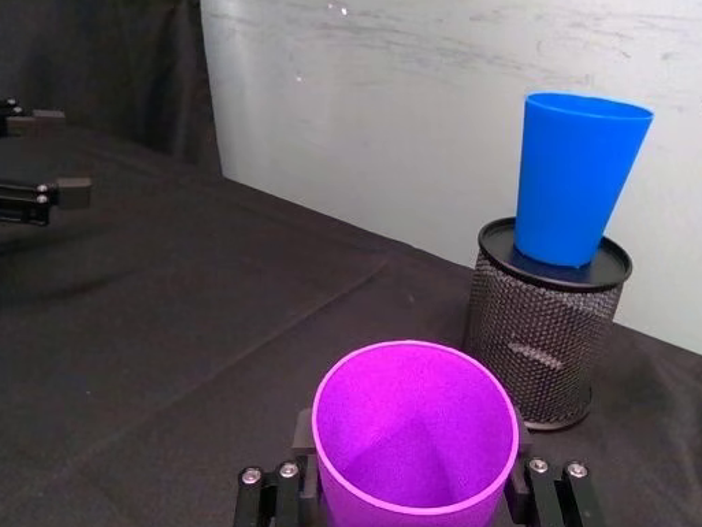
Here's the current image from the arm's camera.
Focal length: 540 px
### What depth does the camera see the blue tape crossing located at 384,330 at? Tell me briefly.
I can't find the blue tape crossing in this picture.

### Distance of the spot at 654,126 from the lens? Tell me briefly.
Around 61.0 centimetres.

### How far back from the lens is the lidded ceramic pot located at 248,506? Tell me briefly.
I can't tell, because I don't see any lidded ceramic pot.

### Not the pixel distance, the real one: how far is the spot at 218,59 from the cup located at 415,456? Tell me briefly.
Best guess: 96.3 centimetres.

